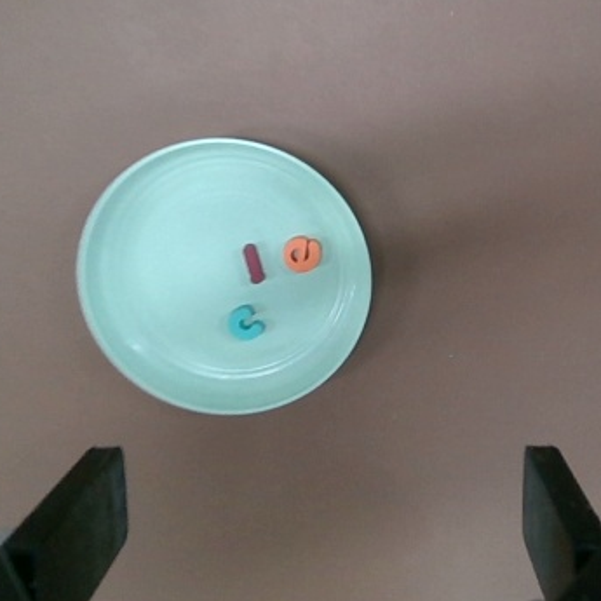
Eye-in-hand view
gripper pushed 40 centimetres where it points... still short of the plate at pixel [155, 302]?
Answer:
No.
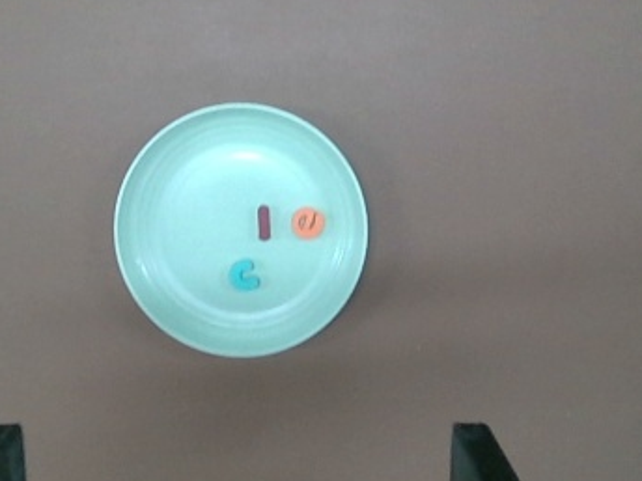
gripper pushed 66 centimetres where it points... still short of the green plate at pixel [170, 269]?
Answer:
No.
